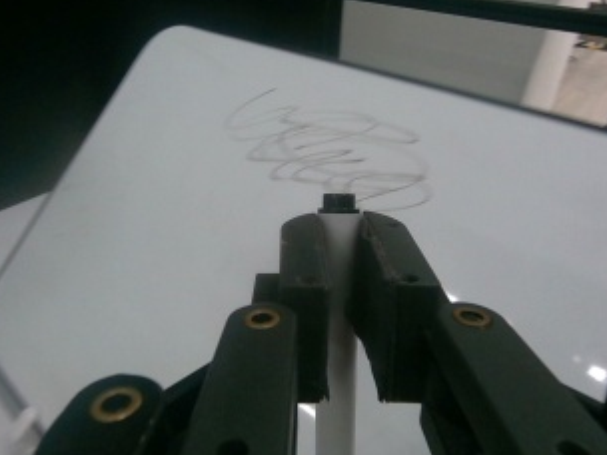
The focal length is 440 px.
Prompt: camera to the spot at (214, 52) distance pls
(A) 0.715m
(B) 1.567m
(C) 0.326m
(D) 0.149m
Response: C

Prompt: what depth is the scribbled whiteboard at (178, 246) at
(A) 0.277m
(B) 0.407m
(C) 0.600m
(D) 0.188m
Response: A

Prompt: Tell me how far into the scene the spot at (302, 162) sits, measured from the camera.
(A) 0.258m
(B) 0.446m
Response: A

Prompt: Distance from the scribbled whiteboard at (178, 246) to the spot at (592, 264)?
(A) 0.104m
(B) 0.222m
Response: B

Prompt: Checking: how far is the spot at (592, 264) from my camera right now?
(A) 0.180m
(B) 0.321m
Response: A

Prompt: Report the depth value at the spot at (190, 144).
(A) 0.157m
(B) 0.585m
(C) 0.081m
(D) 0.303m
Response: D

